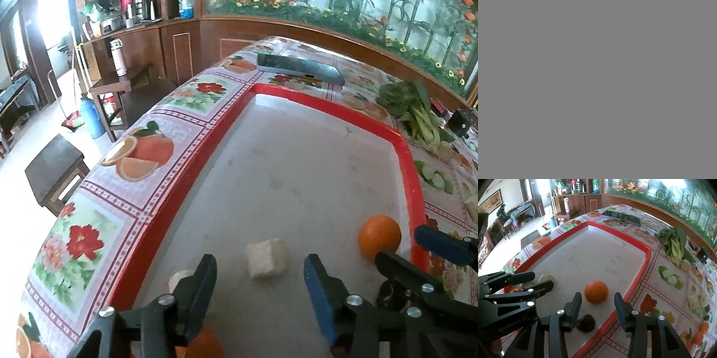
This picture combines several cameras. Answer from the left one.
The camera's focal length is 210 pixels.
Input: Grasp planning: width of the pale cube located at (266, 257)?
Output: It measures about 0.027 m.
